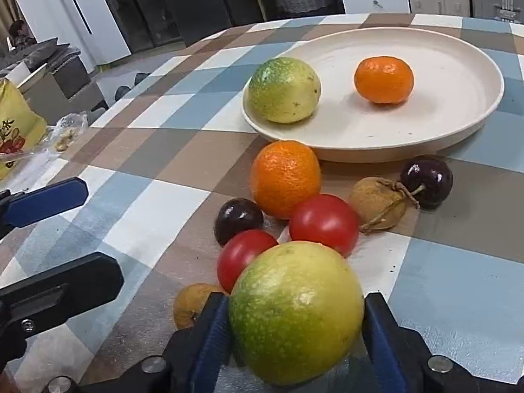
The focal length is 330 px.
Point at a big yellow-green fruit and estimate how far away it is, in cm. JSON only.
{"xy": [296, 306], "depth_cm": 10.5}
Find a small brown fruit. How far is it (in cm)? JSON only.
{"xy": [188, 306], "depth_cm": 14.7}
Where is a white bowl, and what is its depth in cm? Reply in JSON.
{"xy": [458, 81], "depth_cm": 24.7}
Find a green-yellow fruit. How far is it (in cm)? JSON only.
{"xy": [284, 91], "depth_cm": 22.9}
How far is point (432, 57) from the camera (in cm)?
27.7
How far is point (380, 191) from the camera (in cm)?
16.2
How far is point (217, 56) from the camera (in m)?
0.458
